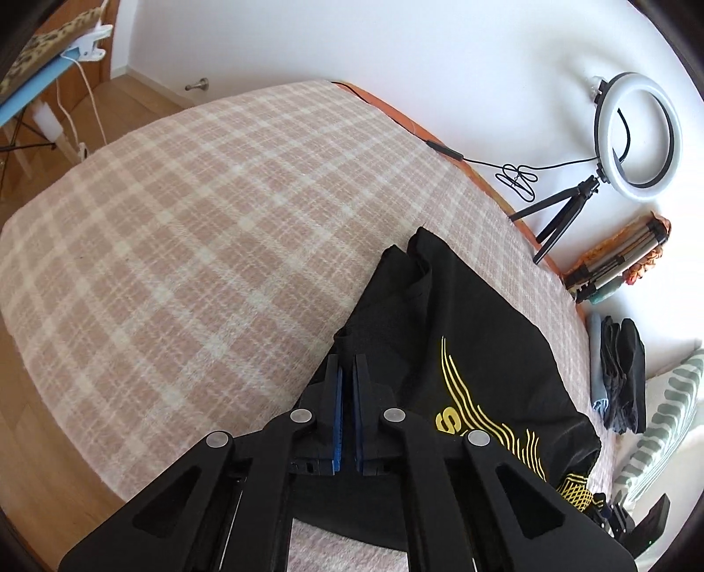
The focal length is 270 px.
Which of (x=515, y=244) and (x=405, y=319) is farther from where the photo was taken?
(x=515, y=244)

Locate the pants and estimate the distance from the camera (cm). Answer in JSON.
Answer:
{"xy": [462, 317], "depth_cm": 21.1}

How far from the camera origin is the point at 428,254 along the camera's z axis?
0.218 metres

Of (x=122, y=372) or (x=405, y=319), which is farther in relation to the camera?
(x=405, y=319)

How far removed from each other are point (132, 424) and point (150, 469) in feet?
0.086

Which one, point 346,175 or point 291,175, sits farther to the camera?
point 346,175

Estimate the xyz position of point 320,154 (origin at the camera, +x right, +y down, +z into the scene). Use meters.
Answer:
(-0.028, -0.143, 0.256)

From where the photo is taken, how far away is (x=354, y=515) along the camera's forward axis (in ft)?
0.372

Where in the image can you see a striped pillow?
[660,418]

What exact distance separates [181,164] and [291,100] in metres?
0.201

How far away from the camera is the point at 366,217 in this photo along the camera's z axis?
0.238 metres

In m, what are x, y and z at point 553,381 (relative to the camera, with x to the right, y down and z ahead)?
(0.234, 0.102, 0.228)

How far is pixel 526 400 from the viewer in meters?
0.212

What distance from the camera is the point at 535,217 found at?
1.491 ft

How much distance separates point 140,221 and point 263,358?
13.3 cm

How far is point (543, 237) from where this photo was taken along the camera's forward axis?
45.0 centimetres

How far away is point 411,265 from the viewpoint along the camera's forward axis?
0.210 meters

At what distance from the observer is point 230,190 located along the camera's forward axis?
190mm

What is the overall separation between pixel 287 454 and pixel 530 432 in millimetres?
268
